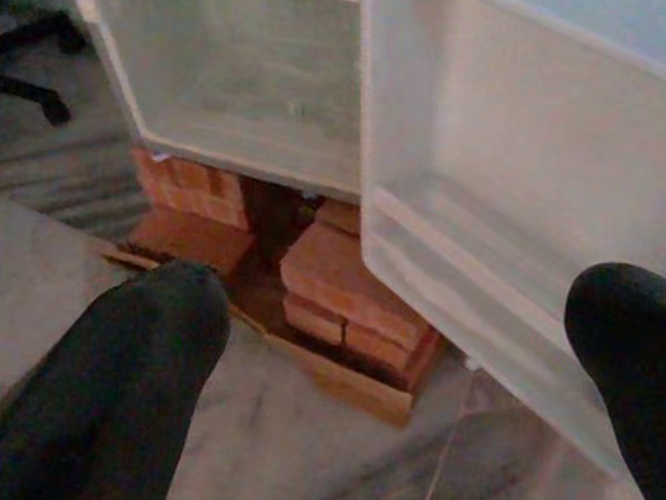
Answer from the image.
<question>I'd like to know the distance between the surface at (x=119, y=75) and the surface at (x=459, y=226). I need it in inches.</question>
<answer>about 20 inches</answer>
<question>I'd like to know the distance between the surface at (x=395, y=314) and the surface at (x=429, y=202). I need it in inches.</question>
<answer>about 7 inches</answer>
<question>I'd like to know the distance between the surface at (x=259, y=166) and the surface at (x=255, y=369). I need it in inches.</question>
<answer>about 12 inches</answer>
